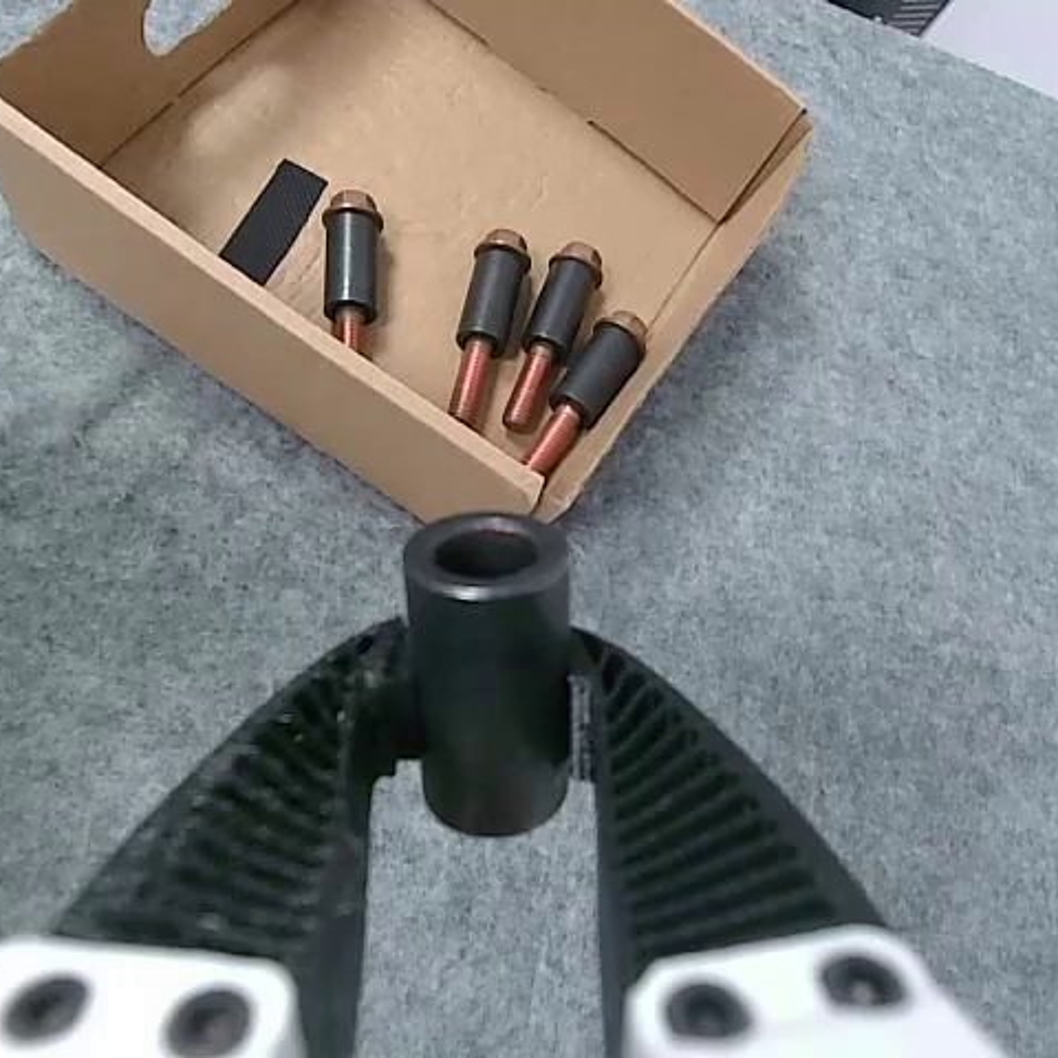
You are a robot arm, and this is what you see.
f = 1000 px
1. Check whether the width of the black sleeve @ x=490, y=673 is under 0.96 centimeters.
No
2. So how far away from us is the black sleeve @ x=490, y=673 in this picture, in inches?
4.7 inches
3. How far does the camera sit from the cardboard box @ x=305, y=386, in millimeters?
289 millimeters
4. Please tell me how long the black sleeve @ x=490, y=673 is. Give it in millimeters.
43 millimeters
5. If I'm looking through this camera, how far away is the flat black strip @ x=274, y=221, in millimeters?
344 millimeters
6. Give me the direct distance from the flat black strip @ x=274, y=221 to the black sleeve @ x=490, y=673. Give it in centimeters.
26.9 centimeters
